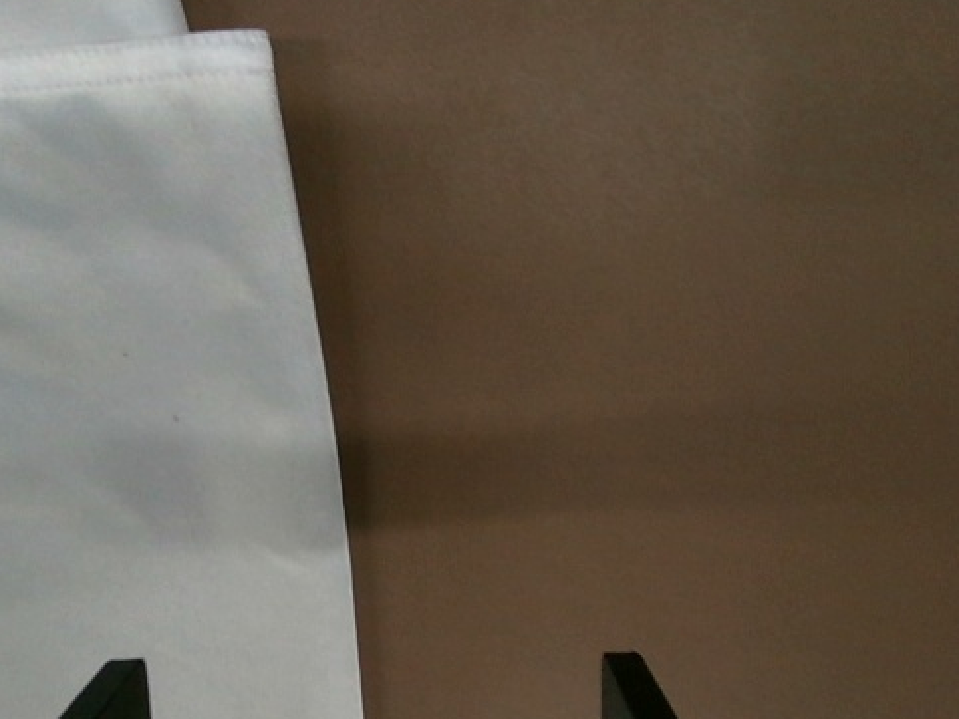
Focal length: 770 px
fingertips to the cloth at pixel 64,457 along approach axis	8 cm
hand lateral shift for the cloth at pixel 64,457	left: 10 cm
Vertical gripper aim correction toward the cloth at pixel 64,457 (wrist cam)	up
